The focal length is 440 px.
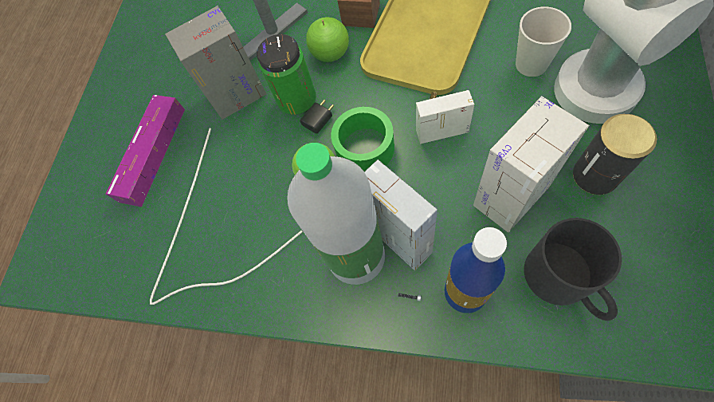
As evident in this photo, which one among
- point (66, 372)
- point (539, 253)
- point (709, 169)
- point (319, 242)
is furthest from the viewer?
point (66, 372)

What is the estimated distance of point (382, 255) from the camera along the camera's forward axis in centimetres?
62.8

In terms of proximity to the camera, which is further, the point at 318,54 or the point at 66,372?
the point at 66,372

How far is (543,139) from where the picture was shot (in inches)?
20.50

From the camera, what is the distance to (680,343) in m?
0.575

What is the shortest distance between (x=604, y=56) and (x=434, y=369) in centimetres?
109.9

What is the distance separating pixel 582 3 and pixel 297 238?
26.18 inches

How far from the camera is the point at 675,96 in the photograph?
71.4 cm

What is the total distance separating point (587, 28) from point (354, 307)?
0.634 meters

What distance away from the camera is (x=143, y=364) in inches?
60.98

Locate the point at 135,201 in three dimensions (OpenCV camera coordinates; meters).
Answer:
(-0.368, 0.001, 0.736)

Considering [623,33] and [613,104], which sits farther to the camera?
[613,104]

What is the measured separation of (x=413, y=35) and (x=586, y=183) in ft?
1.326

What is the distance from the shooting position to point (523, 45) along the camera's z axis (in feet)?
2.312

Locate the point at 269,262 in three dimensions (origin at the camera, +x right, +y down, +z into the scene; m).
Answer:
(-0.135, 0.096, 0.687)

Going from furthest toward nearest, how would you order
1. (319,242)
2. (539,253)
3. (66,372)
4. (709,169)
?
(66,372)
(709,169)
(539,253)
(319,242)

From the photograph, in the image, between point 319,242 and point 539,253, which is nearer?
point 319,242

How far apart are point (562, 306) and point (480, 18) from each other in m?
0.518

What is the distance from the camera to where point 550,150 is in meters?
0.515

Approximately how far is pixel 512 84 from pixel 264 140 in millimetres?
439

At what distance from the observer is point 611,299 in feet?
1.721

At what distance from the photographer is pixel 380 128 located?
73.9cm

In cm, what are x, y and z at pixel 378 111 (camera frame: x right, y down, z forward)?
(3.5, -14.4, 71.5)
